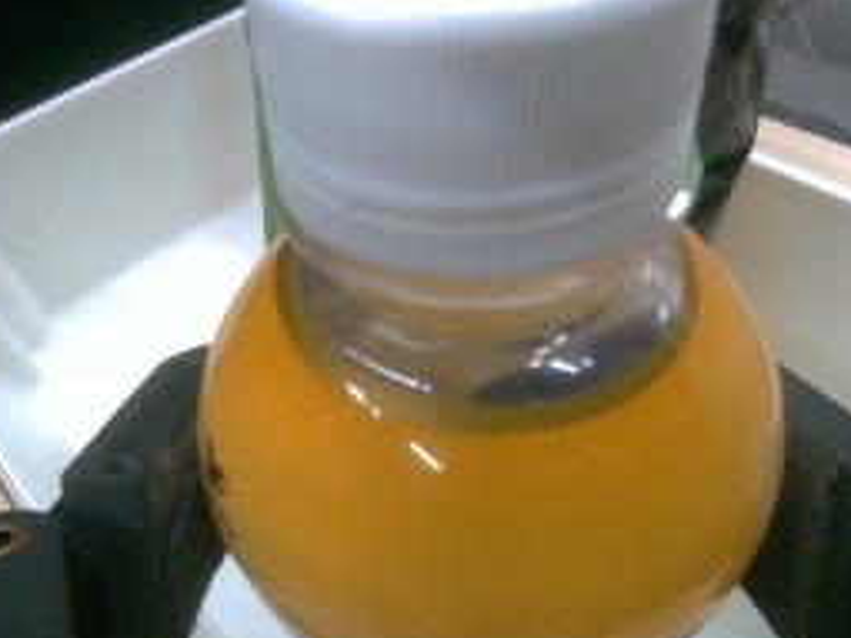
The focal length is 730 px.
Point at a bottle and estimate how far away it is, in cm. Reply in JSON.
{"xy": [492, 389], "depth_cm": 6.2}
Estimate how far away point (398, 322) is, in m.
0.062
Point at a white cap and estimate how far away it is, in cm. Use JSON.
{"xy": [478, 65], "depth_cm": 4.6}
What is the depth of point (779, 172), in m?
0.197
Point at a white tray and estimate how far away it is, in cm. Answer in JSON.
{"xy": [98, 192], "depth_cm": 29.1}
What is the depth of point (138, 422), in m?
0.081
